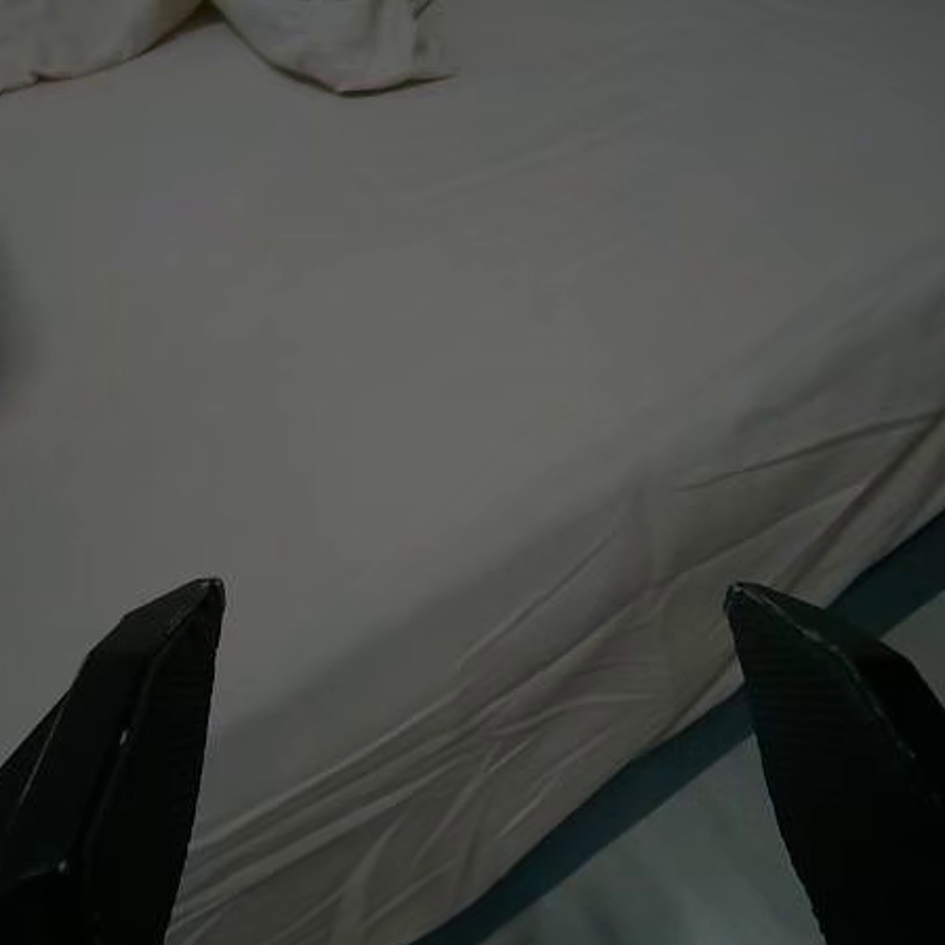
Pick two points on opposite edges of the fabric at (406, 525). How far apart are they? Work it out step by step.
Actual size ≈ 50.5 cm
Opposite edges: (406, 89), (406, 941)
Size in the image = 941 - 89 = 852 px
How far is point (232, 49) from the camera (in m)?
0.669
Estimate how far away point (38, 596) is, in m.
0.340
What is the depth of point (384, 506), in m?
0.338
